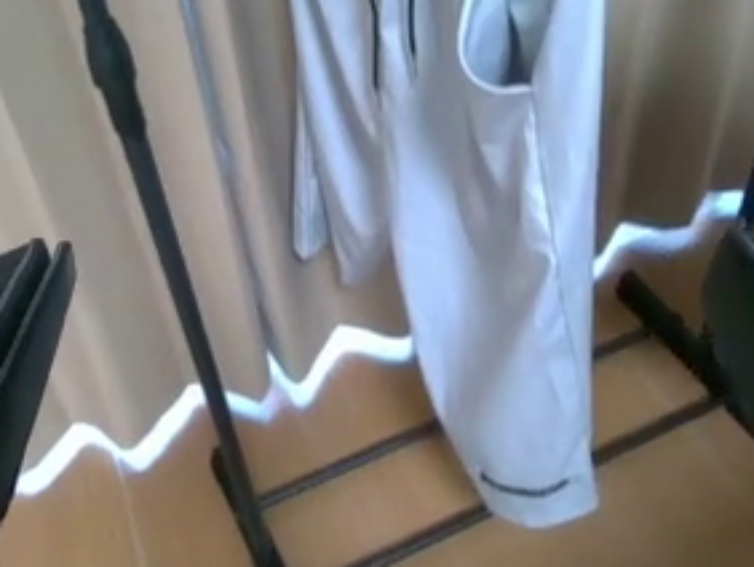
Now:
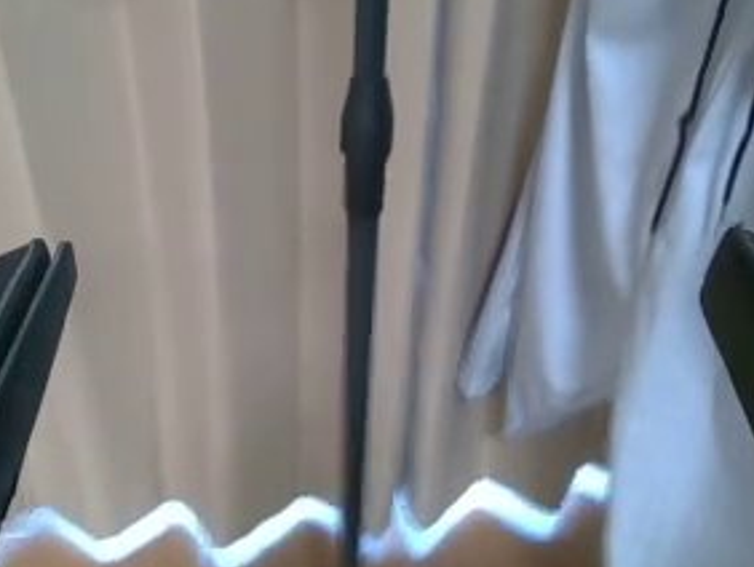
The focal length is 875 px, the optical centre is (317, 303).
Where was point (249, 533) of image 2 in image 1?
[151, 430]
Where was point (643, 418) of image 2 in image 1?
[412, 242]
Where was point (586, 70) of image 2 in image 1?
out of view
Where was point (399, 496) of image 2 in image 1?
[271, 359]
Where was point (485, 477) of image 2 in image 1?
[340, 323]
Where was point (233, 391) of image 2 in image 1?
[96, 309]
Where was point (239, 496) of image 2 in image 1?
[133, 401]
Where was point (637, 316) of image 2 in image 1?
[384, 158]
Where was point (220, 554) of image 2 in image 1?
[132, 456]
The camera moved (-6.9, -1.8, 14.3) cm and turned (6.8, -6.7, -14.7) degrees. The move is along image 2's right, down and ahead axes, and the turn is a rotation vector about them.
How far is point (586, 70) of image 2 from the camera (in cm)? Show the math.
Match in image 1: out of view, so can't triangulate
Depth ≈ 69.5 cm
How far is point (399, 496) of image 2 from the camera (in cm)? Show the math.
Match in image 1: (271, 359)
Lens distortion: small
Without the rotation = (271, 359) rotated by (-6.8, 6.7, 14.7) degrees = (346, 463)
Shift in x = 346 - 399 = -53 px
Pixels from centre = 346 - 317 = 29 px
Depth = (focal length * move right - pixels from centre * move ahead) / shift = (875 * (-6.9) - 29 * 14.3) / (-53) = (-6037.5 - 414.7) / (-53) = -6452.2 / (-53) = 121.7 cm
